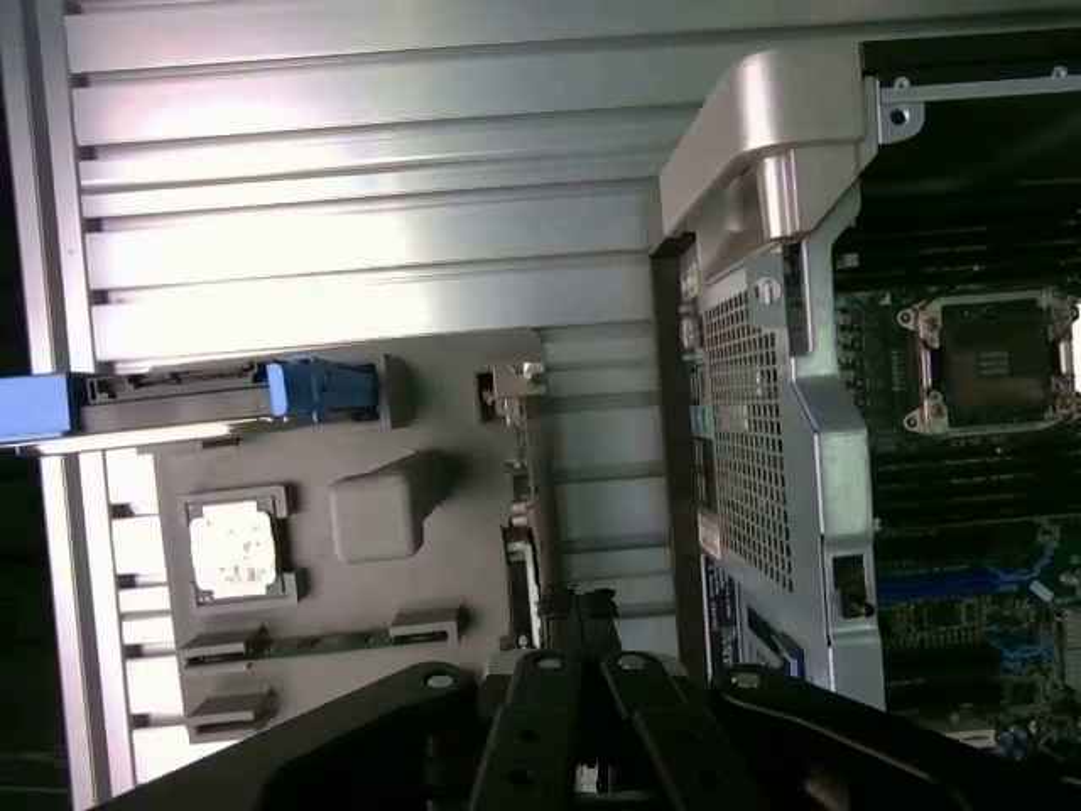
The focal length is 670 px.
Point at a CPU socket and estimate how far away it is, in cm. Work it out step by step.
Position in the image: (997, 350)
Opposite edges: (986, 294), (995, 432)
Size in the image = √((995 − 986)² + (432 − 294)²) = 138 px
Actual size ≈ 7.5 cm
Distance = focal length × actual size ÷ size in the image = 670 × 7.5 ÷ 138 = 36.4 cm
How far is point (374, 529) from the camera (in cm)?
22.7
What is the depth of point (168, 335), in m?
0.371
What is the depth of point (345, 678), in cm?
36.9
